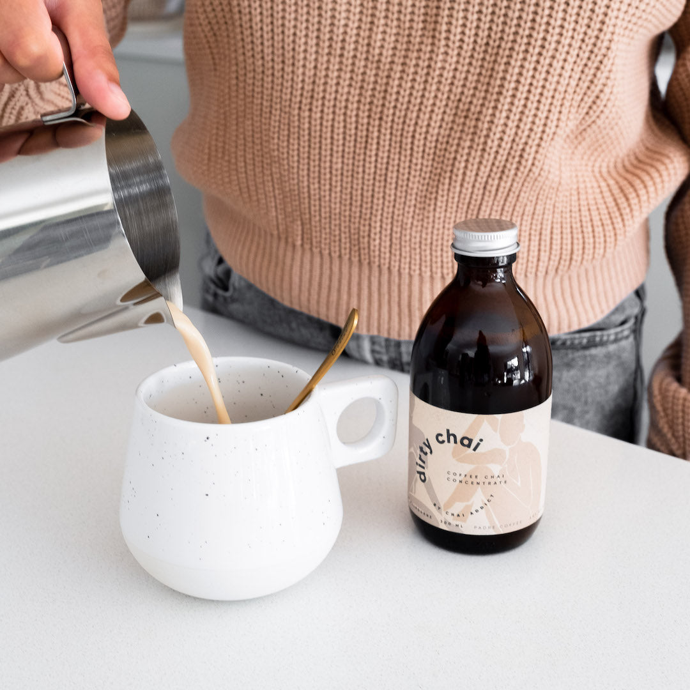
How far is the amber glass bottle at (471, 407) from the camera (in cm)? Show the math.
Edge pixels: (488, 218), (477, 554)
Actual size parallel to the image plane: about 18.6 cm
Size in the image = sqrt((488 - 477)^2 + (554 - 218)^2) = 336 px
Focal length: about 790 px
Depth = focal length * actual size / size in the image = 790 * 18.6 / 336 = 43.7 cm
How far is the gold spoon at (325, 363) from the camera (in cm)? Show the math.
Edge pixels: (358, 311), (292, 411)
Actual size parallel to the image plane: about 6.8 cm
Size in the image = sqrt((358 - 292)^2 + (411 - 311)^2) = 120 px
Depth = focal length * actual size / size in the image = 790 * 6.8 / 120 = 44.8 cm
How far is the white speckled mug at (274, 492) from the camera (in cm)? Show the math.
Edge pixels: (128, 440), (395, 440)
Actual size parallel to the image plane: about 13.6 cm
Size in the image = 395 - 128 = 267 px
Depth = focal length * actual size / size in the image = 790 * 13.6 / 267 = 40.2 cm
